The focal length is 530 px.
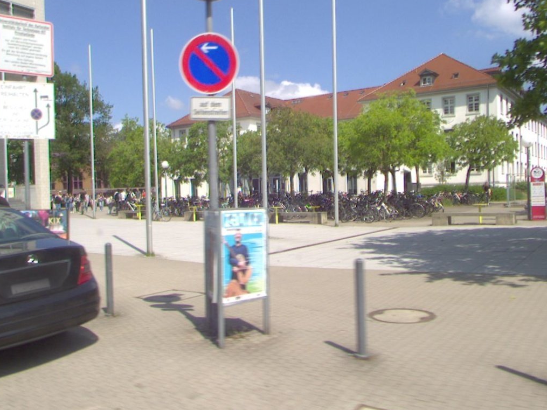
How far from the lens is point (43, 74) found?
24.1ft

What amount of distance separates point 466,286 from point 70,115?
230ft

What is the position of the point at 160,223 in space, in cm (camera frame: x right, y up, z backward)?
(-547, -86, -2542)

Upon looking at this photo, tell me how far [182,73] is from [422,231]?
14.9 metres

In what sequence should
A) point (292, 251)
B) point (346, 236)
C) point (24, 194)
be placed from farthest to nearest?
1. point (24, 194)
2. point (346, 236)
3. point (292, 251)

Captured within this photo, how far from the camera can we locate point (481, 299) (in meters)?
7.02

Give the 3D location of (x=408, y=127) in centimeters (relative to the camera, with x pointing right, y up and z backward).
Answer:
(653, 361, -2564)

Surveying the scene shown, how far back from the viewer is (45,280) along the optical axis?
4.70 meters

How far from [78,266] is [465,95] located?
56540 millimetres

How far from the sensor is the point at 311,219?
24416 millimetres

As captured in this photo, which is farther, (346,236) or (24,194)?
(24,194)

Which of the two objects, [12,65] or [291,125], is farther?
[291,125]

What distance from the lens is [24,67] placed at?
23.7 feet

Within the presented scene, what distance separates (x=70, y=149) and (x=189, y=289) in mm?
66983

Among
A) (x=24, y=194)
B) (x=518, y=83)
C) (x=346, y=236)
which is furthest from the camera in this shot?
(x=24, y=194)

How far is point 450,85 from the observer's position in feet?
184

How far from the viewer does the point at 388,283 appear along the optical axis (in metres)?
8.40

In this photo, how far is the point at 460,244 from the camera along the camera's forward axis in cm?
1383

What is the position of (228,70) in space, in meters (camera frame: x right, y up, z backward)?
(-0.45, 1.31, -5.30)

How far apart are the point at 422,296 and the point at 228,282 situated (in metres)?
3.47

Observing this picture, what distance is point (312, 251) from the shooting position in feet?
45.8

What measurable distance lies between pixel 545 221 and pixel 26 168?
69707mm

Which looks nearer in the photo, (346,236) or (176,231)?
(346,236)
